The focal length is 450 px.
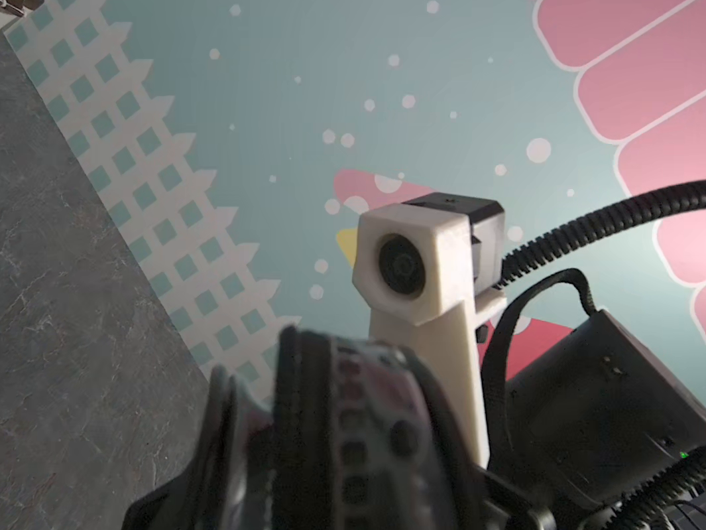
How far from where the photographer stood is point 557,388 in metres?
0.219

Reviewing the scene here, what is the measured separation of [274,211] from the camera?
644mm

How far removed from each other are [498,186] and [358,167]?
0.632 ft

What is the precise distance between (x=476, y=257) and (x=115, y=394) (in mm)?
428

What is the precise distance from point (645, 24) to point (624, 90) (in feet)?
0.265

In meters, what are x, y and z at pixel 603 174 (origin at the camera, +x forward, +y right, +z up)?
(0.645, 0.327, 0.116)

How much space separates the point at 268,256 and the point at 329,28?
0.316 metres

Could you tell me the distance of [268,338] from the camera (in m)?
0.671

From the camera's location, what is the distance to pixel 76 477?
0.354 m

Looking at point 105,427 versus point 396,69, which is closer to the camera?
point 105,427

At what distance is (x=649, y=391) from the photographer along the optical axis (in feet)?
0.650

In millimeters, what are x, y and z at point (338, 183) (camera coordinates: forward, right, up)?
(639, -24, 111)

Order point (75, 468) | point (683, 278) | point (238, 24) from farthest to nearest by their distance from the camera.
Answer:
point (683, 278) → point (238, 24) → point (75, 468)

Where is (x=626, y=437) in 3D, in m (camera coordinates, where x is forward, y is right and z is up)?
(0.198, 0.105, -0.062)

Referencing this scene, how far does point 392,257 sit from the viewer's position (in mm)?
147

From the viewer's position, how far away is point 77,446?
0.368 metres

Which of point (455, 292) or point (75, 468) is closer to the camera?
point (455, 292)

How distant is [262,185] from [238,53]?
0.596ft

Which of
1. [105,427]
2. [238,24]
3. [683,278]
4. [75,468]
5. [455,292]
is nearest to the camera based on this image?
[455,292]

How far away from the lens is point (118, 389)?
0.451 m

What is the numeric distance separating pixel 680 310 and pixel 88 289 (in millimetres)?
766

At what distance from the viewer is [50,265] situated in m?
0.436

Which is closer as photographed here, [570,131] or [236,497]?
[236,497]
